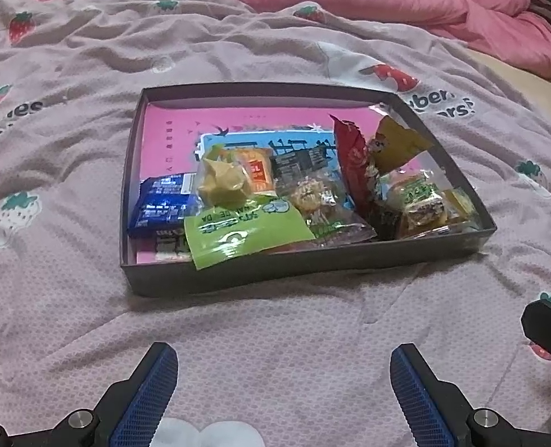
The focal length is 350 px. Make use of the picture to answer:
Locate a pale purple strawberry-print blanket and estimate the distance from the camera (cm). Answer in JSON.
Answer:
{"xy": [41, 265], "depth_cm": 20.7}

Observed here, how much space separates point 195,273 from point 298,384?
9.2 centimetres

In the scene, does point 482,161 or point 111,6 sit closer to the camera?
point 482,161

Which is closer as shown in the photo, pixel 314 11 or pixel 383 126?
pixel 383 126

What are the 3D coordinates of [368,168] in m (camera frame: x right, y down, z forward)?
(0.065, -0.040, 0.238)

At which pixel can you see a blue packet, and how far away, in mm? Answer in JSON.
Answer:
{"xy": [163, 204], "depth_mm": 235}

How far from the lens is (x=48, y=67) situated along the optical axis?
1.215ft

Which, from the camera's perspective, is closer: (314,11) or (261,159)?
(261,159)

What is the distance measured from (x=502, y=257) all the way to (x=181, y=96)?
361mm

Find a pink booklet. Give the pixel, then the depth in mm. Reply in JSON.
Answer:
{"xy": [170, 141], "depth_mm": 318}

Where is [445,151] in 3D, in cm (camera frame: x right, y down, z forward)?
(17.8, -7.9, 33.0)

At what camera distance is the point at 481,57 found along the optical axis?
0.78 metres

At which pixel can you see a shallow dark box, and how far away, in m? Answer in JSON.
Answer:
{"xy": [293, 261], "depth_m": 0.223}

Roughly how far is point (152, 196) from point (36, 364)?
0.14 m

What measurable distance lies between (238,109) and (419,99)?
0.836 feet

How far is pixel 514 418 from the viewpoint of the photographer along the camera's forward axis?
0.17m

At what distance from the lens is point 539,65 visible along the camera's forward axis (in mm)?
873

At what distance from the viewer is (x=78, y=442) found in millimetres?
57

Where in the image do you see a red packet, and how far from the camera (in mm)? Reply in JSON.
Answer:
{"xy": [352, 159], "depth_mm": 216}

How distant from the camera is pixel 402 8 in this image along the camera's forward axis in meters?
0.73

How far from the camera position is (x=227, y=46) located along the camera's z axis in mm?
451

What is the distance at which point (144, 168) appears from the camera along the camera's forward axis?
28.7cm

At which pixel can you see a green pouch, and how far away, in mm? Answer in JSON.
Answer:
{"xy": [237, 231], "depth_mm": 209}
